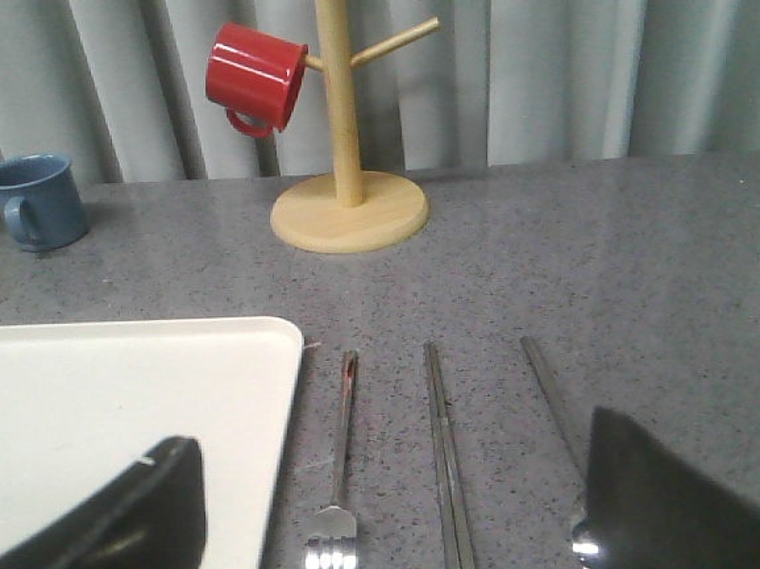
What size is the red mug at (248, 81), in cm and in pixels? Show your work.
Physical size ≈ 7.2 cm
Endpoints: (207, 68), (296, 96)
Size in pixels = √((296 − 207)² + (96 − 68)²) = 93 px
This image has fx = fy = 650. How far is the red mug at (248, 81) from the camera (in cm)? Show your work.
Depth = focal length × physical size / size in pixels = 650 × 7.2 / 93 = 50.3 cm
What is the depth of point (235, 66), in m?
0.51
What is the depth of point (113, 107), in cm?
67.0
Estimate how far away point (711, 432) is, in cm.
37.1
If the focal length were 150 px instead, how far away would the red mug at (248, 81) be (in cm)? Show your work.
Depth = focal length × physical size / size in pixels = 150 × 7.2 / 93 = 11.6 cm
